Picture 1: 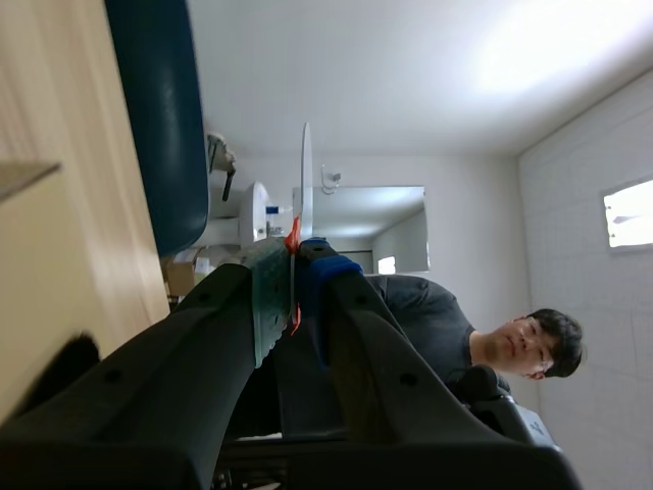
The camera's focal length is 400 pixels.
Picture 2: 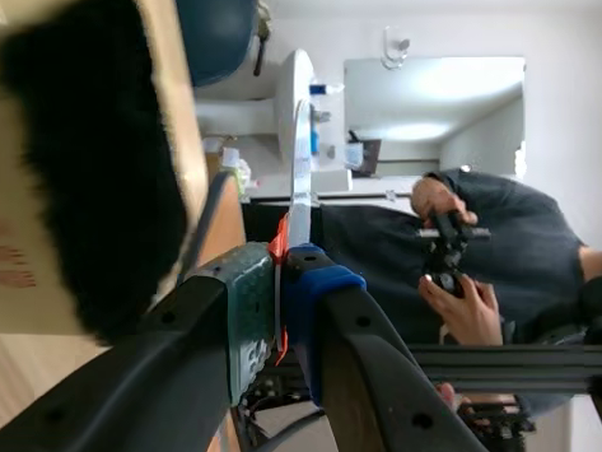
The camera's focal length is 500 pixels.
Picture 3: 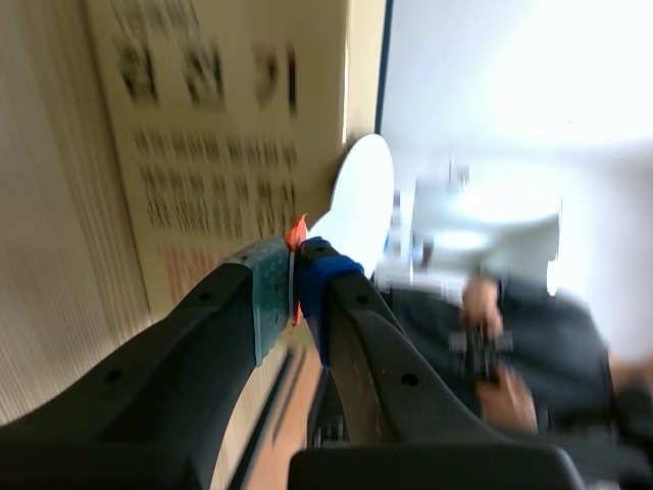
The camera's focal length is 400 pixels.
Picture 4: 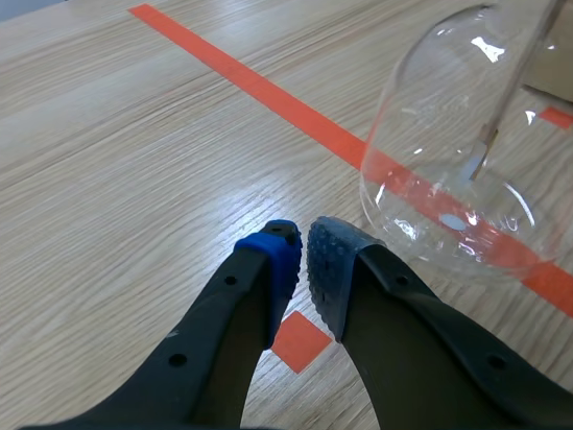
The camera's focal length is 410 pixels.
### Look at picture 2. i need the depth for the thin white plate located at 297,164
around 0.16 metres

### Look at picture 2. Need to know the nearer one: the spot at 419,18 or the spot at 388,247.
the spot at 388,247

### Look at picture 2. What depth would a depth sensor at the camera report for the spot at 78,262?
around 0.15 metres

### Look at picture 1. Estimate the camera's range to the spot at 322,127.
around 2.19 metres

